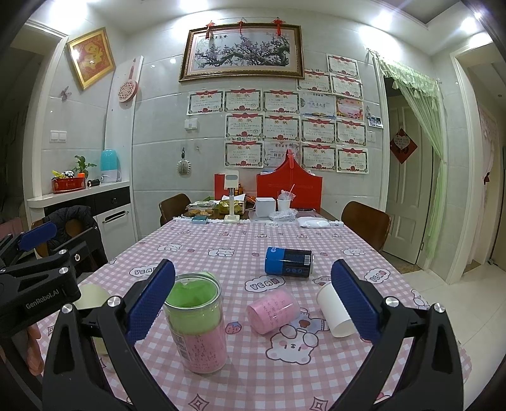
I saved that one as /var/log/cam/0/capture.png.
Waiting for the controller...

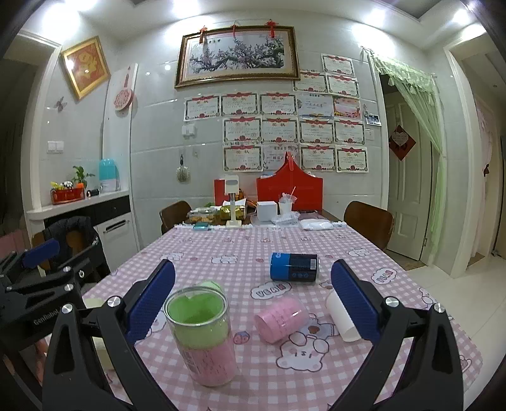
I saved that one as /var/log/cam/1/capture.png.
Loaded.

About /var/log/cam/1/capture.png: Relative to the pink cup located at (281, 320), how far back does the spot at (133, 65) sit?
0.936 metres
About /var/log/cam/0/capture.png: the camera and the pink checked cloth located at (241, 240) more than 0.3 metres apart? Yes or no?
Yes
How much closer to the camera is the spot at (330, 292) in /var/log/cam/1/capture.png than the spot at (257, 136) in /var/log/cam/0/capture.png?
1.029 metres
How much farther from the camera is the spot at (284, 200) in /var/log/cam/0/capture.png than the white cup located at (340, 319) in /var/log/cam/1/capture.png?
0.758 metres
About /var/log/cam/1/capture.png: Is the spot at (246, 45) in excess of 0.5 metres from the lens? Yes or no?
Yes
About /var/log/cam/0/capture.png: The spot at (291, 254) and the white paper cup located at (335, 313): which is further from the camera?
The spot at (291, 254)
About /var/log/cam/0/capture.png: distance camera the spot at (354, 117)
1.242 metres
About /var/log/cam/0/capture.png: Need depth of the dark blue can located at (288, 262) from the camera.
0.426 metres
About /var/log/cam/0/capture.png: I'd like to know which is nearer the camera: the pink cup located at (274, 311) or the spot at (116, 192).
The pink cup located at (274, 311)
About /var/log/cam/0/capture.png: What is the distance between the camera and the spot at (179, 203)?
1.127 metres
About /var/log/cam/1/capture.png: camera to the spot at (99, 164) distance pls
1.230 metres
